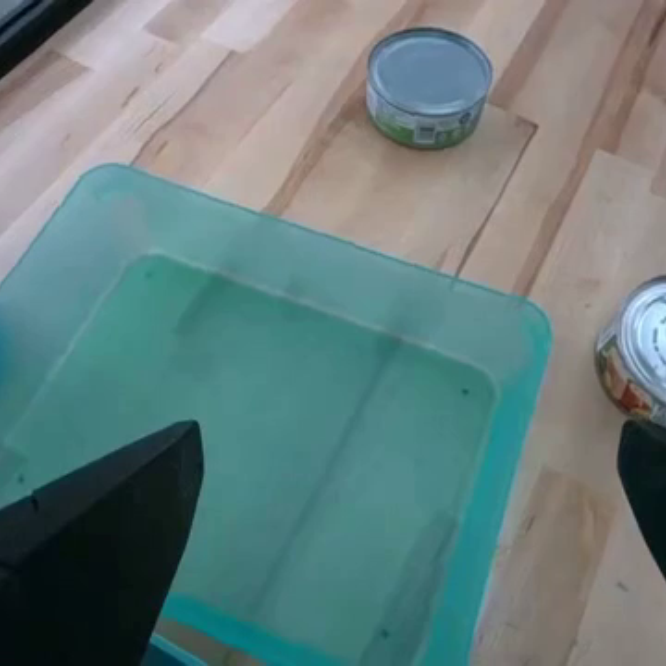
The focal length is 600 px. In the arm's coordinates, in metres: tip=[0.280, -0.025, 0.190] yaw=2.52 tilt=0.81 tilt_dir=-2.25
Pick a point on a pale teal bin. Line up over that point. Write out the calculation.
Pale teal bin: pixel (180, 311)
Where the gripper would land: (361, 564)
Offset right in the image ~ -0.107 m
Offset up in the image ~ 0.140 m
Image right, in the arm's axes = (cos(yaw), sin(yaw)) = (cos(2.52), sin(2.52)) = (-0.813, 0.582)
Image up, in the arm's axes = (-sin(yaw), cos(yaw)) = (-0.582, -0.813)
Move = offset right * image right + offset up * image up = -0.107 * (-0.813, 0.582) + 0.140 * (-0.582, -0.813) = (0.006, -0.176) m
New position = tip + move = (0.280, -0.025) + (0.006, -0.176) = (0.286, -0.201) m
Length of the move = sqrt(0.006**2 + (-0.176)**2) = 0.176 m
Lined up before the move (within 0.02 m)? 0.176 >= 0.02, so no
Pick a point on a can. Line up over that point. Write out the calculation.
Can: pixel (431, 73)
Where the gripper would land: (361, 564)
Offset right in the image ~ 0.047 m
Offset up in the image ~ 0.308 m
Image right, in the arm's axes = (cos(yaw), sin(yaw)) = (cos(2.52), sin(2.52)) = (-0.813, 0.582)
Image up, in the arm's axes = (-sin(yaw), cos(yaw)) = (-0.582, -0.813)
Move = offset right * image right + offset up * image up = 0.047 * (-0.813, 0.582) + 0.308 * (-0.582, -0.813) = (-0.217, -0.223) m
New position = tip + move = (0.280, -0.025) + (-0.217, -0.223) = (0.063, -0.248) m
Length of the move = sqrt((-0.217)**2 + (-0.223)**2) = 0.311 m
Lined up before the move (within 0.02 m)? 0.311 >= 0.02, so no
